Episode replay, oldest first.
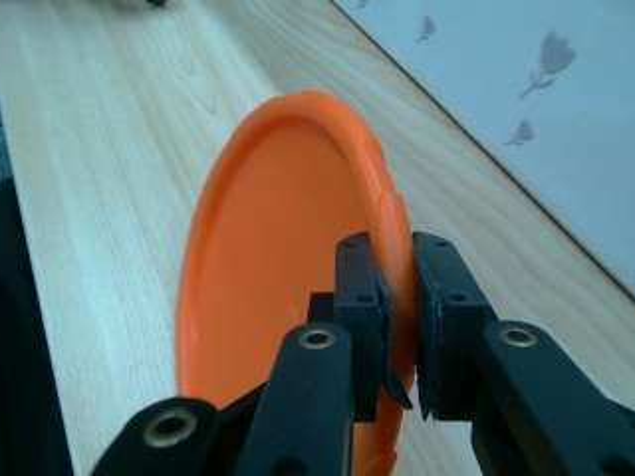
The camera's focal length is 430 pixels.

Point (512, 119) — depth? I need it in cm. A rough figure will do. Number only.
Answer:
23
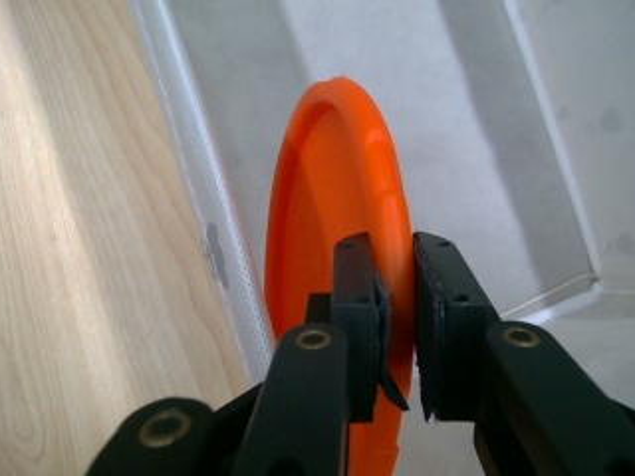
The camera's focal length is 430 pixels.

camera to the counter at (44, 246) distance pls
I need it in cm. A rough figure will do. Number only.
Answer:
28
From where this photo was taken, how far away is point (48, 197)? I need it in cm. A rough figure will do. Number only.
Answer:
29
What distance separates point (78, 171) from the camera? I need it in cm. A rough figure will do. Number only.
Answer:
29
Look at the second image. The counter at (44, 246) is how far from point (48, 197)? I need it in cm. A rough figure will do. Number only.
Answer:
3
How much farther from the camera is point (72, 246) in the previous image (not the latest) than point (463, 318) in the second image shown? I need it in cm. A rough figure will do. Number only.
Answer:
17
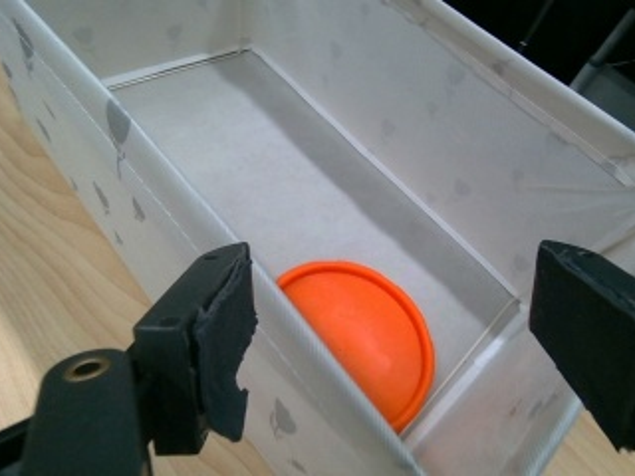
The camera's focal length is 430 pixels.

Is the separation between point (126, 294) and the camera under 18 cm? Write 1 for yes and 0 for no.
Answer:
0
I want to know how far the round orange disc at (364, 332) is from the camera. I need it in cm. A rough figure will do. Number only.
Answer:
35
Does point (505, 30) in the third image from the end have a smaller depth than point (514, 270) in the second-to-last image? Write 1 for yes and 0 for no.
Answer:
1
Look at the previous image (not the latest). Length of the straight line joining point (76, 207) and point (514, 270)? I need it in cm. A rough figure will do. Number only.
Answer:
31
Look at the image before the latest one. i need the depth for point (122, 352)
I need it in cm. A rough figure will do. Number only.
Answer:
28
